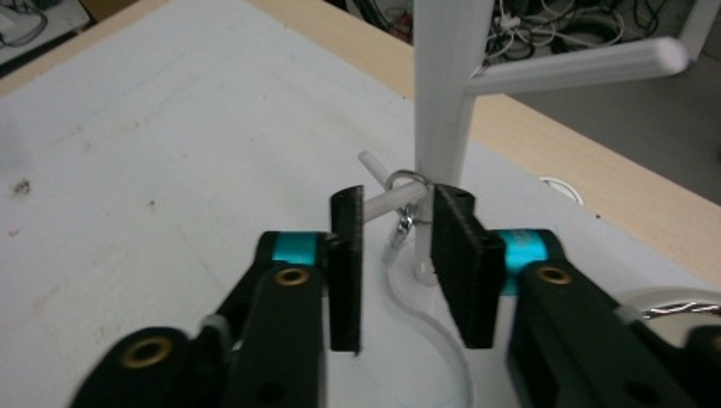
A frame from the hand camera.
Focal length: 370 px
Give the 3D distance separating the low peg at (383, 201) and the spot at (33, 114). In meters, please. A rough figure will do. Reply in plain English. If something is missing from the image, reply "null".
It's about 0.51 metres.
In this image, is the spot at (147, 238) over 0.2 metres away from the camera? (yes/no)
yes
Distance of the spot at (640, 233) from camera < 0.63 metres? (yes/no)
yes
